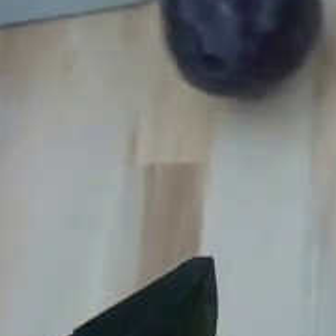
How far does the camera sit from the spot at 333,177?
0.23 meters.

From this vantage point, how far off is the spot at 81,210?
0.28 meters.

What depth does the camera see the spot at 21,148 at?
0.31 meters.

